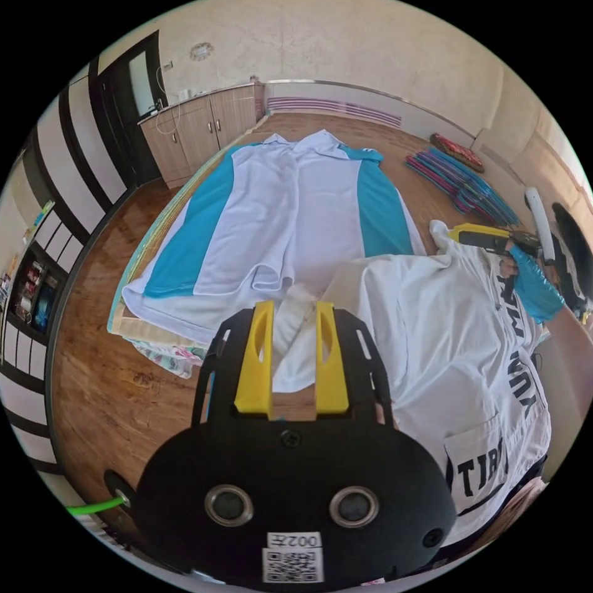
From the camera, how far is the spot at pixel <344, 172>?
(A) 0.416m
(B) 1.512m
(C) 2.881m
(D) 0.793m
(A) 0.416m
What's the z-distance of the spot at pixel <198, 174> from the camera?
(A) 0.675m
(B) 0.440m
(B) 0.440m
what depth is the spot at pixel <407, 375> at
(A) 0.366m
(B) 0.132m
(C) 0.261m
(D) 0.186m
(D) 0.186m
Is the spot at pixel <192, 383> farther from the camera than the spot at pixel <441, 360>, or is it the other way around?
(A) the spot at pixel <441, 360>
(B) the spot at pixel <192, 383>
(B) the spot at pixel <192, 383>
Who's closer to the camera, the spot at pixel <355, 385> or the spot at pixel <351, 173>?
(A) the spot at pixel <355, 385>
(B) the spot at pixel <351, 173>
(A) the spot at pixel <355, 385>
